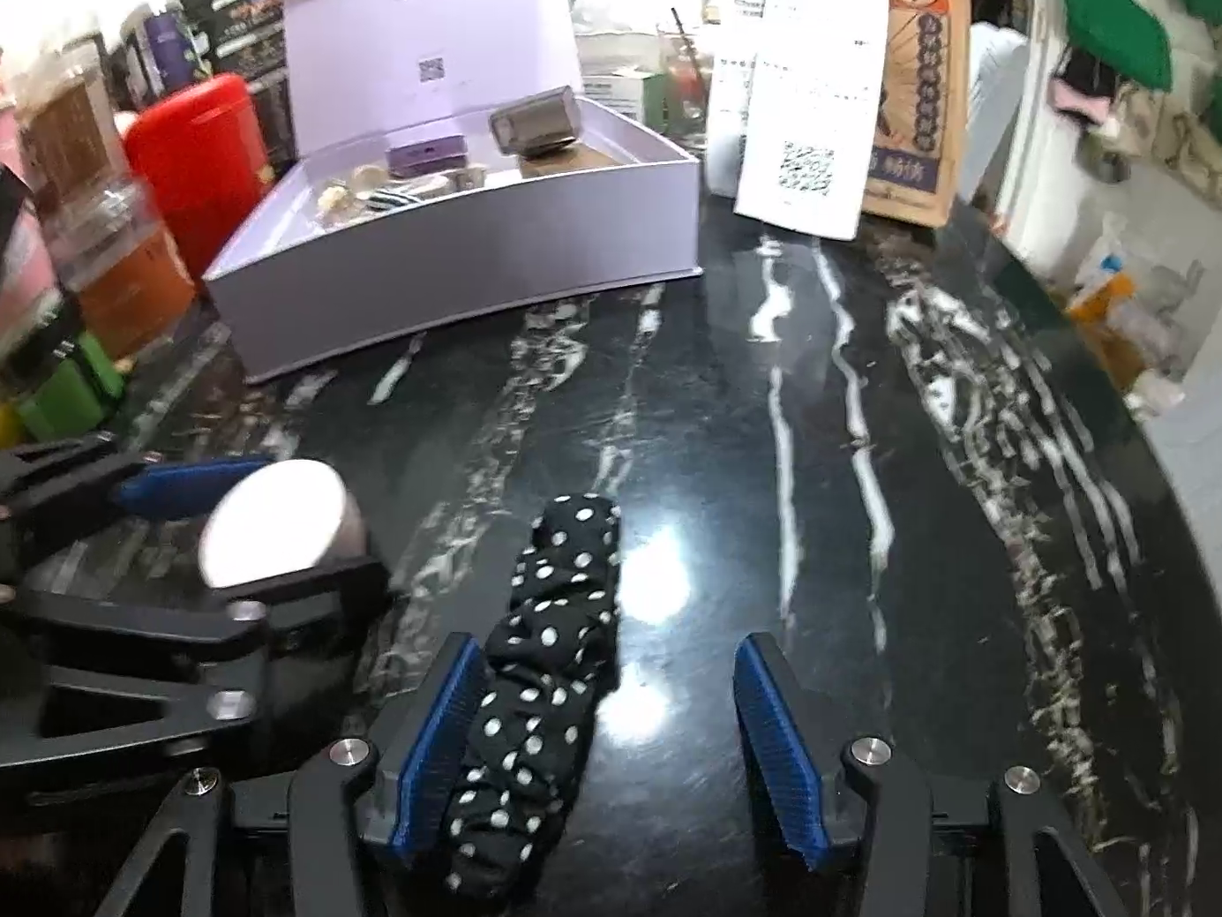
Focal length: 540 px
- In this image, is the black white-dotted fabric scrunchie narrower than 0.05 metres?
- Yes.
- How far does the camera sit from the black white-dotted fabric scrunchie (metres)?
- Approx. 0.111 metres.
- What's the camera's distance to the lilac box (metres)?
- Approx. 0.284 metres.
